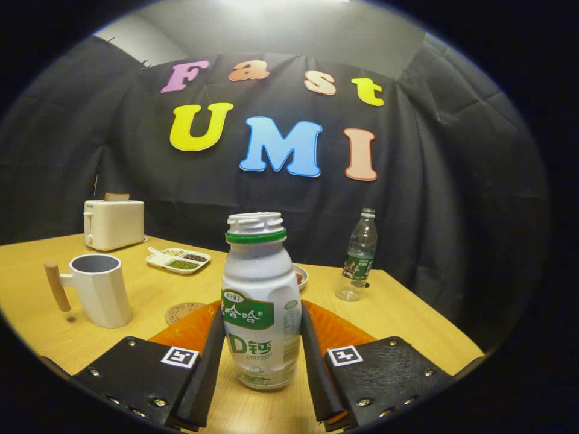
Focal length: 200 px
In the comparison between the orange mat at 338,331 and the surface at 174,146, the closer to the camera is the orange mat at 338,331.
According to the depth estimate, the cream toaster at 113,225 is 411 mm from the camera.
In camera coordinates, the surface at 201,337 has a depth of 79 mm.
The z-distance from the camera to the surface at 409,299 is 381 mm.
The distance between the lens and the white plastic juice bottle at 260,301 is 98 mm.
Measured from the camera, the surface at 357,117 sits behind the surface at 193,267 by 335 mm.
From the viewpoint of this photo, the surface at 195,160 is 730 mm away.
